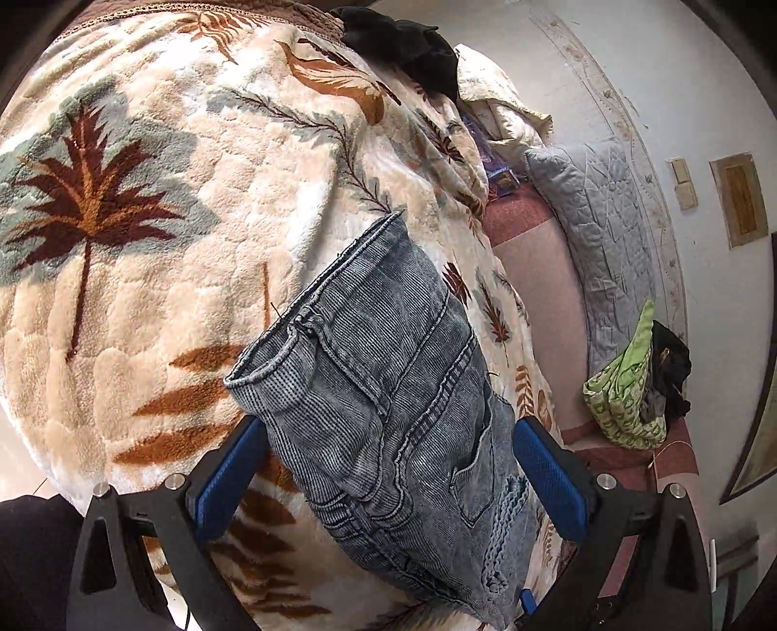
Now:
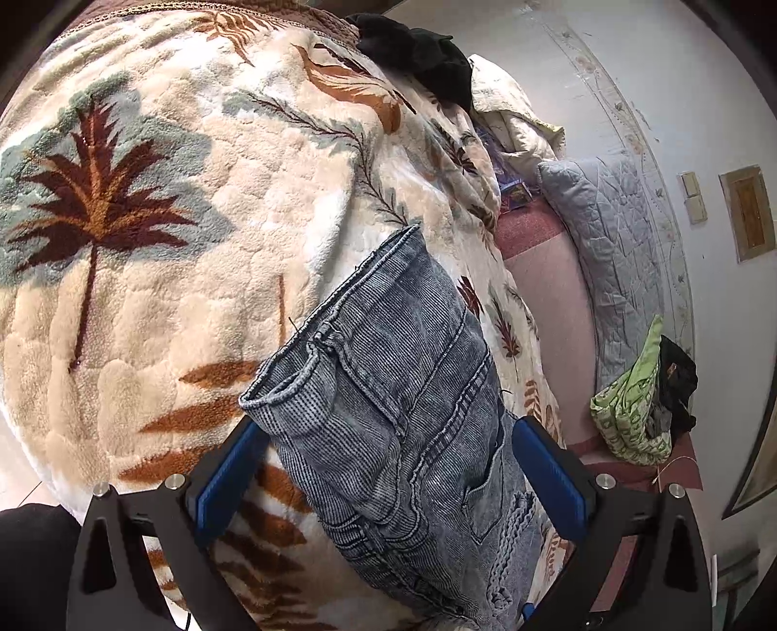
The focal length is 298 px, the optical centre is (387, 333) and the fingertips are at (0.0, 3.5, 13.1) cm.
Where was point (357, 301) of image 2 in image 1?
[338, 286]
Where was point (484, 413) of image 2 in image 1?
[468, 394]
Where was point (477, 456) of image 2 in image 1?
[462, 437]
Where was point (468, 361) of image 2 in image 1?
[451, 343]
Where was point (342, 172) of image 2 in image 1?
[324, 163]
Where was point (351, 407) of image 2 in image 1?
[331, 387]
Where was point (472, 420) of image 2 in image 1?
[457, 401]
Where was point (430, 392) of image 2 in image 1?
[413, 374]
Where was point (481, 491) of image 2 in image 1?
[468, 472]
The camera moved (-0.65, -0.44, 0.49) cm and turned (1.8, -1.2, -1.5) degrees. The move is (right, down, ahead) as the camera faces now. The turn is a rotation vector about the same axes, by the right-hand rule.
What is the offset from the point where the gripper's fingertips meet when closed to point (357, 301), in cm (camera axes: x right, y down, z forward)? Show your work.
Same point in image 1: (338, 286)
Lens distortion: too large to triangulate
Depth ≈ 14.4 cm
Right of the camera = (x − centre x) × depth / focal length = (357 − 387) × 14.4 / 298 = -1.4 cm
Down from the camera = (y − centre y) × depth / focal length = (301 − 333) × 14.4 / 298 = -1.5 cm
From the fingertips = (right, down, depth) − fingertips = (-1.4, -1.5, 14.4) − (0.0, 3.5, 13.1) = (-1.4, -5.0, 1.3) cm
Between the fingers? no
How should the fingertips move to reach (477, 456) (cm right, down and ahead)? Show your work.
Same point in image 1: (462, 437)
Lens distortion: too large to triangulate
Depth ≈ 17.1 cm
Right of the camera ≈ 5.7 cm
Down from the camera ≈ 7.8 cm
From the fingertips = (right, down, depth) − fingertips = (5.7, 7.8, 17.1) − (0.0, 3.5, 13.1) = (5.7, 4.3, 4.0) cm
Between the fingers? no
